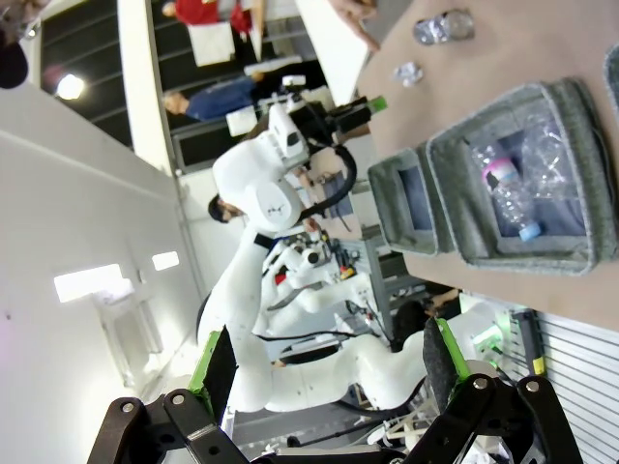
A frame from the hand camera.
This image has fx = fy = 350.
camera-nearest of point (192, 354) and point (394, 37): point (394, 37)
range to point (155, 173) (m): 4.79
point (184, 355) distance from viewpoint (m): 3.87
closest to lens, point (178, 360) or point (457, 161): point (457, 161)
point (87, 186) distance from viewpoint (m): 2.69
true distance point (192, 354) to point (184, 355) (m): 0.24
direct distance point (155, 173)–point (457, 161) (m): 4.97
